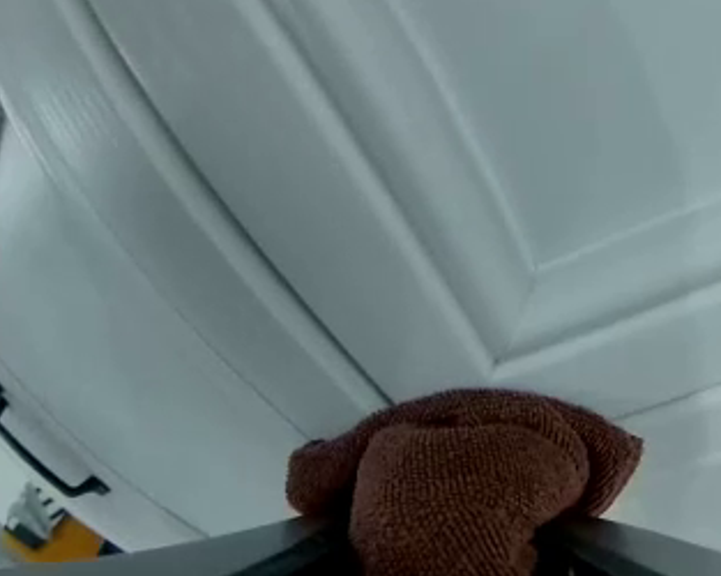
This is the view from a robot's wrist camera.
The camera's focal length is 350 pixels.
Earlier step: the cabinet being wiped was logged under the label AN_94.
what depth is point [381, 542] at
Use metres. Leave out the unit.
0.065
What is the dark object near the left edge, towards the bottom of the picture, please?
A black bar handle.
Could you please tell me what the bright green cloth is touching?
The cloth is brown, not green; it's against the white cabinetry.
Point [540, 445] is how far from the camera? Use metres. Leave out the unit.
0.074
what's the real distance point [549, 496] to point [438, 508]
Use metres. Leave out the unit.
0.028
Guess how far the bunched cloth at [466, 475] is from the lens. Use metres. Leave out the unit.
0.068
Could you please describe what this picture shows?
A gripper holds a bunched brown cloth up against white panelled cabinetry, with a black handle and an orange item off to the left.
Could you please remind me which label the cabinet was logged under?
The cabinet was logged under the label AN_94.
